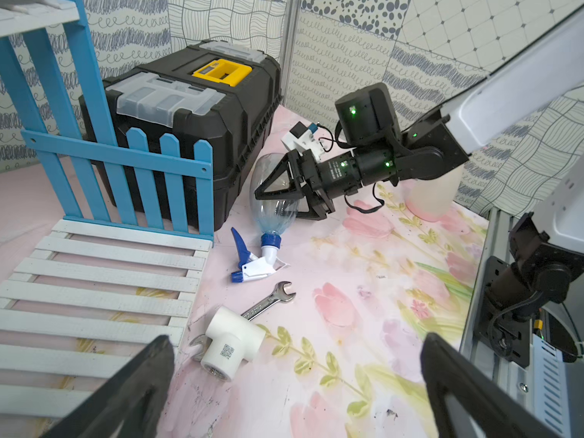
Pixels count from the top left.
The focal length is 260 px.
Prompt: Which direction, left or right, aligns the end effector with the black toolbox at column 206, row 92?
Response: left

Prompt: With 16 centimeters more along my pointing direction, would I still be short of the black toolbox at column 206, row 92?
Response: yes

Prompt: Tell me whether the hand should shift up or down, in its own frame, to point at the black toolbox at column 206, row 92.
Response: up

